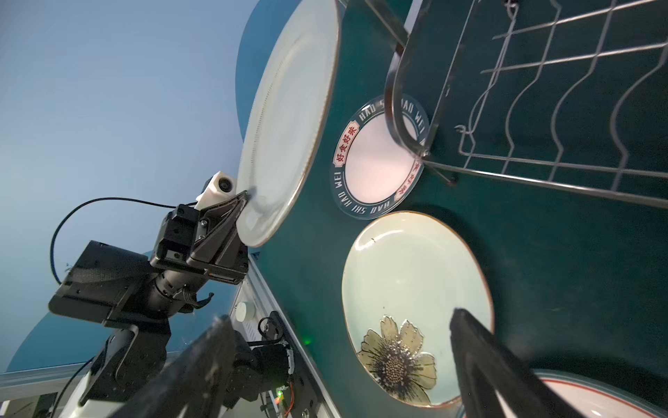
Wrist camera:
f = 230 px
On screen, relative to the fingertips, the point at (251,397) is lower.
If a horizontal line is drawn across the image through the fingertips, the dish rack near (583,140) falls above it.
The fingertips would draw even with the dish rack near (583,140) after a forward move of 0.149 m.
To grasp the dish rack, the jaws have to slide right.
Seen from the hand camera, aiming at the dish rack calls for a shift up.
